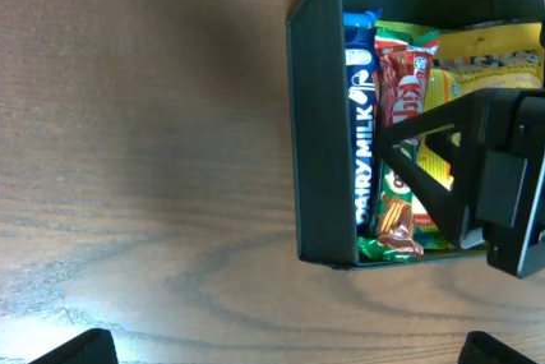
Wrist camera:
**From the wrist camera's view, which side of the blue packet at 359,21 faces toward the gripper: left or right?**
Left.

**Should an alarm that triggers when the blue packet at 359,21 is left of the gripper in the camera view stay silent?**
Yes.

